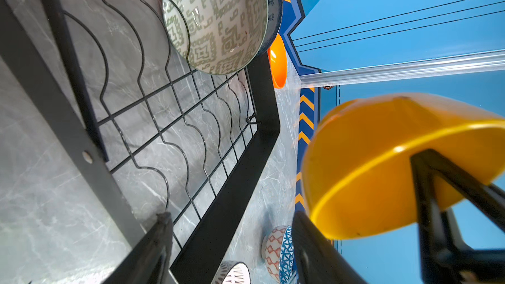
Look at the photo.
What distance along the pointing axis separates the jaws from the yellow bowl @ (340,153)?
1.6 cm
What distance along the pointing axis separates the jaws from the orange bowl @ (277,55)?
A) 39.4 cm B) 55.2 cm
A) 39.4 cm
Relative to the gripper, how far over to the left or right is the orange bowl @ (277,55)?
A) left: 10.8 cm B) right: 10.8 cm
B) right: 10.8 cm
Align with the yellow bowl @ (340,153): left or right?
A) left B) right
B) right
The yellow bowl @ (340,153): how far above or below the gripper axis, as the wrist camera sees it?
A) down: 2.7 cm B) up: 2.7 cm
B) up: 2.7 cm
